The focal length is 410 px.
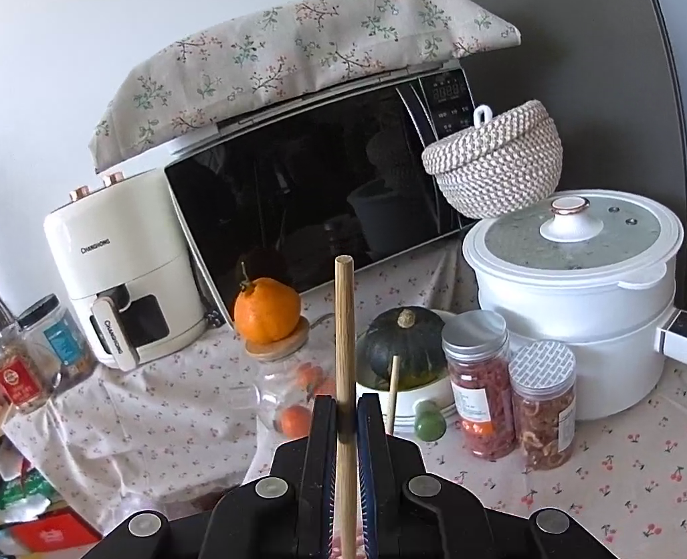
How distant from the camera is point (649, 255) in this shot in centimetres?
27.3

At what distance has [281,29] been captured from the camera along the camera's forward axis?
44.3 centimetres

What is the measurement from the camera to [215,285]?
0.547 m

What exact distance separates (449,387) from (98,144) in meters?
0.472

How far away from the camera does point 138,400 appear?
1.962 ft

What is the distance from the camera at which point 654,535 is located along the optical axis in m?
0.216

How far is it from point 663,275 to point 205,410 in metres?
0.646

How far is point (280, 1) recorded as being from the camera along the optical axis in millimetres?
720

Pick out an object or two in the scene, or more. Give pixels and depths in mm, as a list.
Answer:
- black-fronted microwave [320, 193]: 548 mm
- chopstick [344, 367]: 122 mm

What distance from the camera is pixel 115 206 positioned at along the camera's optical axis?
0.539 meters

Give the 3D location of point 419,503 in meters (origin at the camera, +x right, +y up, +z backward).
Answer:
(0.014, -0.042, -0.069)

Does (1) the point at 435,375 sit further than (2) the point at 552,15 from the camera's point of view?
No

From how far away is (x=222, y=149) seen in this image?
49.3 centimetres

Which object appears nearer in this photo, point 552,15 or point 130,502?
point 552,15

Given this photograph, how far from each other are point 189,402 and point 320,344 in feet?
0.927

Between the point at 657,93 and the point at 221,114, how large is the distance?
1.849ft

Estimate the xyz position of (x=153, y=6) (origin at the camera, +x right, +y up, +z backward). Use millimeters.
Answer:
(-398, 579, -659)

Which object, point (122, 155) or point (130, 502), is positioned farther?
point (130, 502)
